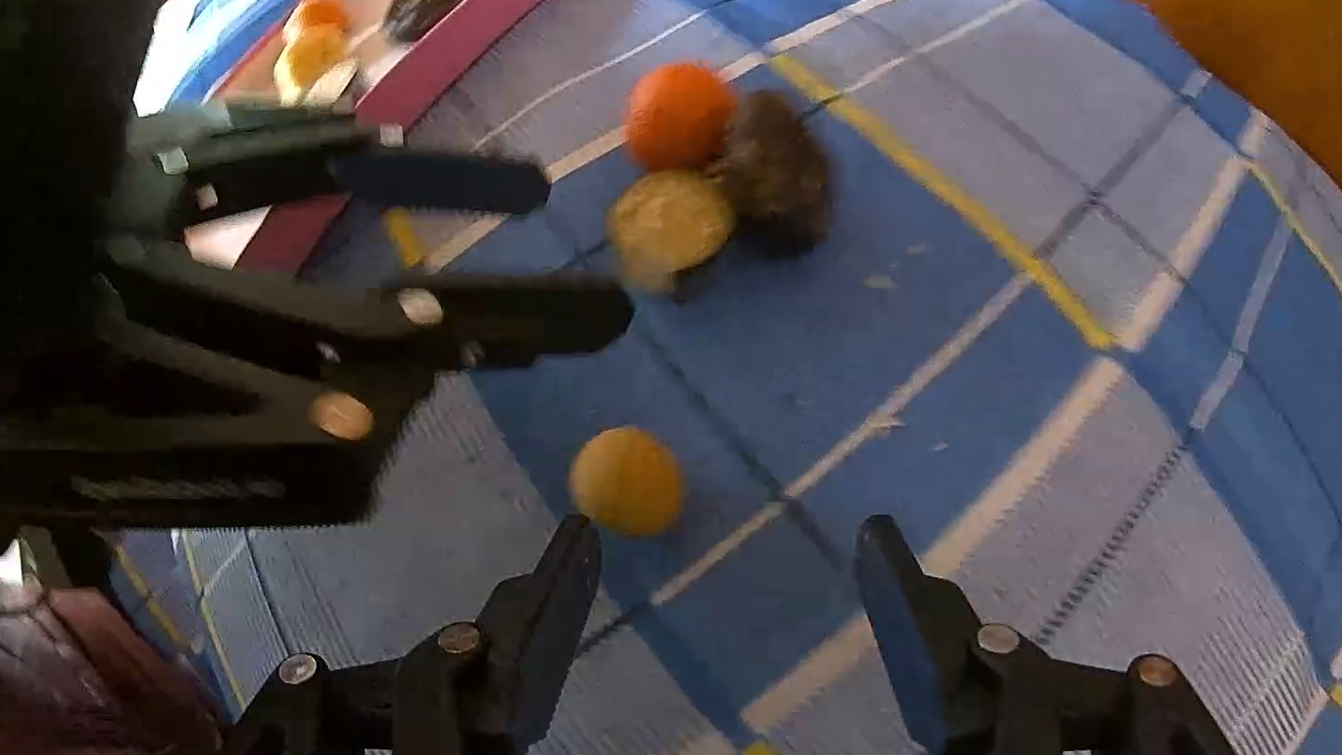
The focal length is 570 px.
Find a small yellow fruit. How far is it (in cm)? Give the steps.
Pixel: (627, 479)
Opposite edges: (568, 481), (684, 481)
Apparent span = 684 − 568 = 116 px
True span ≈ 2.8 cm
Distance from the camera = focal length × true span ÷ apparent span = 570 × 2.8 ÷ 116 = 13.8 cm
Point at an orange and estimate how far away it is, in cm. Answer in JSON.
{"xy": [678, 115], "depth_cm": 15.7}
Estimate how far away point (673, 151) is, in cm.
16.2
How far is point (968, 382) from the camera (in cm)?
15.4
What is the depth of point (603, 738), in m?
0.123
